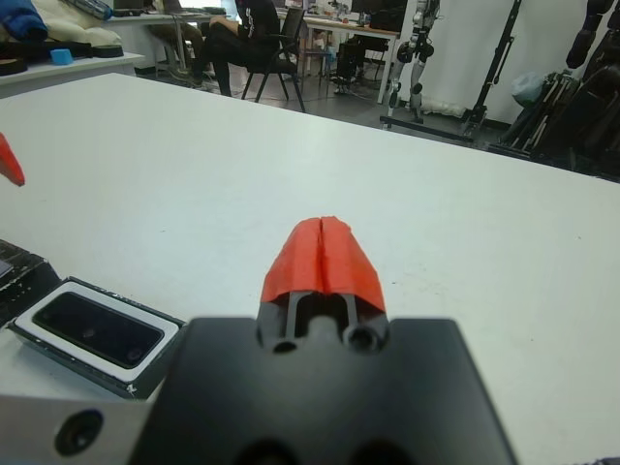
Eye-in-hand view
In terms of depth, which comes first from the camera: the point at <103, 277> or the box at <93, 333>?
The box at <93, 333>
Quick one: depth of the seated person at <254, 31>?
211.8 cm
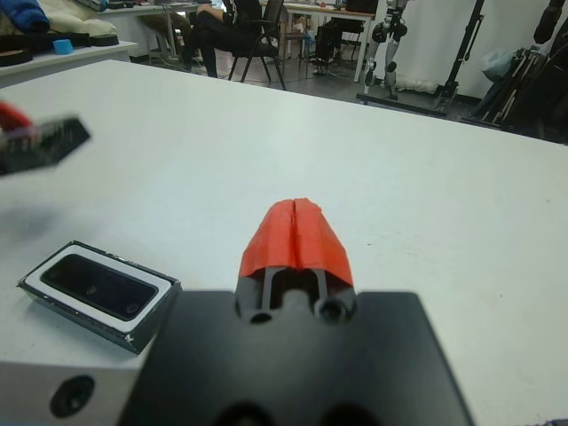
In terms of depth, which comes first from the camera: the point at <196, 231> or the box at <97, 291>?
The box at <97, 291>
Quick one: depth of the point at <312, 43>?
306.0 cm
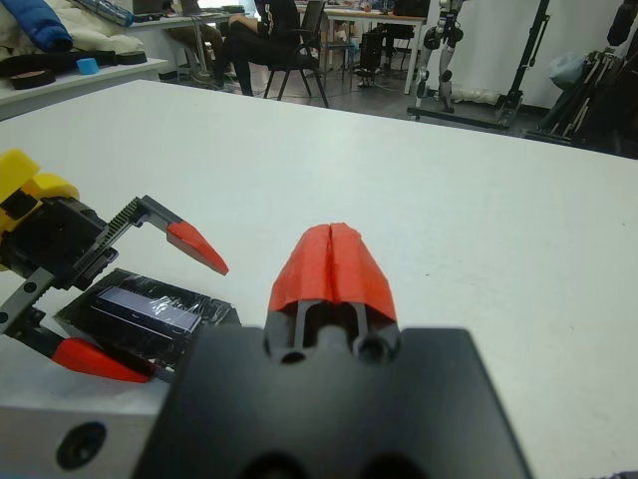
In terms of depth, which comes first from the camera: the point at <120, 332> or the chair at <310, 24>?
The point at <120, 332>
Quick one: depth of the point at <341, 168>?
41.5 cm
